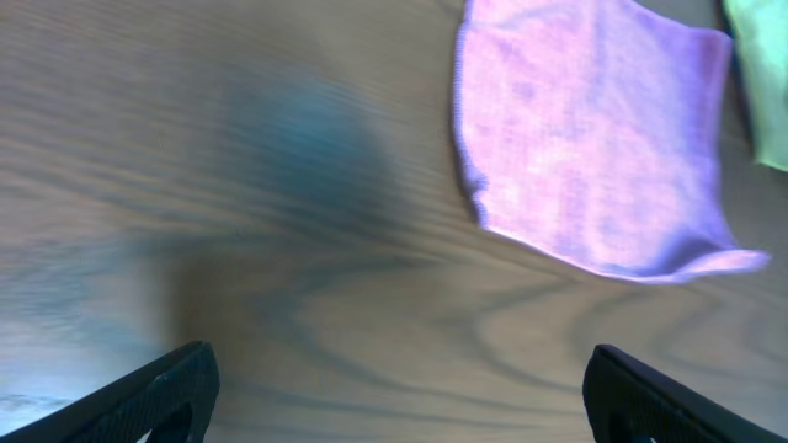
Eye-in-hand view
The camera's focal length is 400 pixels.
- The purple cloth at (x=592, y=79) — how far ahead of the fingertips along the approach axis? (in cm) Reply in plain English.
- Only counting the approach direction, the purple cloth at (x=592, y=79) is forward of the fingertip plane by 30.2 cm.
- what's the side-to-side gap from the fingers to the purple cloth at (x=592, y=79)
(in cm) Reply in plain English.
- Laterally, the purple cloth at (x=592, y=79) lies away from the gripper tips by 17.4 cm right.
